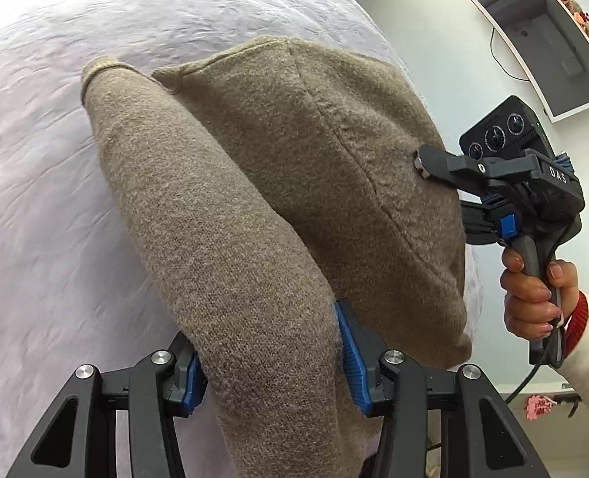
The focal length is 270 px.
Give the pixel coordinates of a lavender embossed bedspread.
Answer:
(15, 200)

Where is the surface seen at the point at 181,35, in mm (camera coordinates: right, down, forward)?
(-158, -297, 284)

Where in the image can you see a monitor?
(537, 31)

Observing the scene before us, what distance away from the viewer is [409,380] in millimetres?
66

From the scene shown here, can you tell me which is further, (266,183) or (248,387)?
(266,183)

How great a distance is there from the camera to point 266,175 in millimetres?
144

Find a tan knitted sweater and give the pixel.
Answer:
(276, 209)

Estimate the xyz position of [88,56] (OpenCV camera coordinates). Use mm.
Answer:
(-263, -241, 210)

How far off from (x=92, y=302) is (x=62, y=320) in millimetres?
38

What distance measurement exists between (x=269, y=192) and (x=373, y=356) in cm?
9.8

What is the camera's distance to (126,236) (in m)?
0.212

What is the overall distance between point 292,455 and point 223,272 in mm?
74

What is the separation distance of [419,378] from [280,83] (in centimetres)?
14.7

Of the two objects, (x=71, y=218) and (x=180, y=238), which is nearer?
(x=180, y=238)

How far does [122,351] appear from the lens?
18.5cm

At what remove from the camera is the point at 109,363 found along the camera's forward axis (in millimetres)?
176

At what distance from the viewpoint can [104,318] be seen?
0.187 meters

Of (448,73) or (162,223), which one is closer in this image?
(162,223)

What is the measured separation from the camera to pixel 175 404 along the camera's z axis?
6.2cm

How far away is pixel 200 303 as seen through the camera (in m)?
0.087
